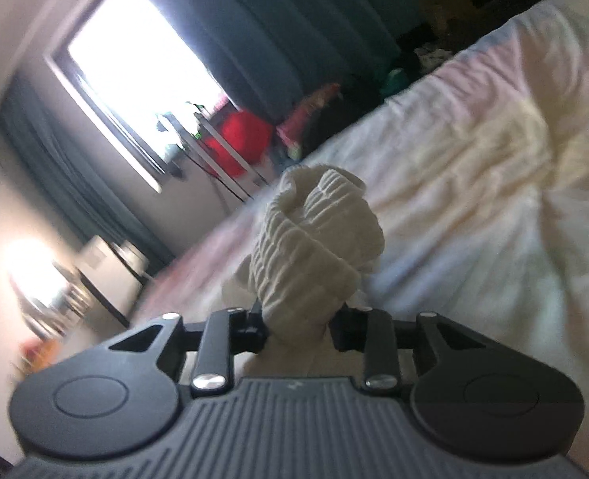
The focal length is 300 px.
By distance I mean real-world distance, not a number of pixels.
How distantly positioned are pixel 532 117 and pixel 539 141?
54mm

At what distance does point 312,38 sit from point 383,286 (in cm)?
162.9

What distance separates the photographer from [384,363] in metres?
0.065

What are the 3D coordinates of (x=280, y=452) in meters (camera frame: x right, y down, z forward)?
(-0.003, 0.037, 0.041)

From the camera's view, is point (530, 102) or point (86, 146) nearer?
point (530, 102)

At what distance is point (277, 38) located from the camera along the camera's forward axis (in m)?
1.405

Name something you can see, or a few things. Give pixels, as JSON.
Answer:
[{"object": "cream garment", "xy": [312, 251]}]

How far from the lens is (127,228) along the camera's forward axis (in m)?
2.242

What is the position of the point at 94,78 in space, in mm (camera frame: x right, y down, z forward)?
(-1567, -1247, 1656)

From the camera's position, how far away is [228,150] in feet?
4.419

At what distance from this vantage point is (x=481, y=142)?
0.310m

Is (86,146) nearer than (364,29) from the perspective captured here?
No

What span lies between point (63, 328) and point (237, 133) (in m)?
1.655

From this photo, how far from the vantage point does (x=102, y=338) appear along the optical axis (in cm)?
131.5

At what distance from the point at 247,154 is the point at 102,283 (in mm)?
1078

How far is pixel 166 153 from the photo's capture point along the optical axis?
195.5 centimetres

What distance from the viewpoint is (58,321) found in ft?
4.801

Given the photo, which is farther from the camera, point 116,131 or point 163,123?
point 116,131
